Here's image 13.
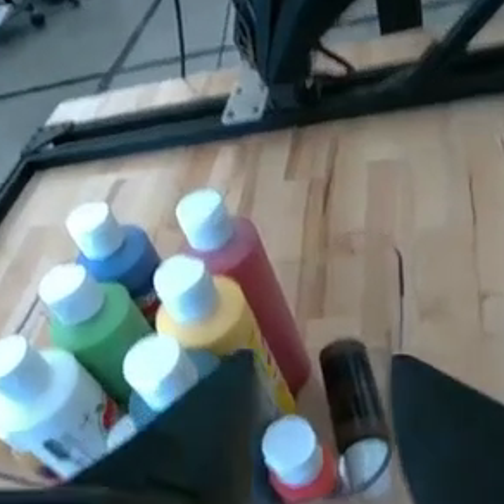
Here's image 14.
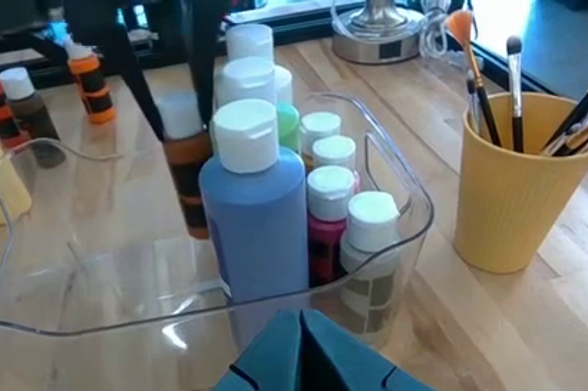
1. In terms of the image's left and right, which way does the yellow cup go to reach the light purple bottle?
Left
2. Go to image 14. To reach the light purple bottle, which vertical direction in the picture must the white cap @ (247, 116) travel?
Down
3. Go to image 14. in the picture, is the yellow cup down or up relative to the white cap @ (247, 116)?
Down
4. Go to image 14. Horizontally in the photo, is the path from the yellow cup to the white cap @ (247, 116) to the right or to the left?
Left
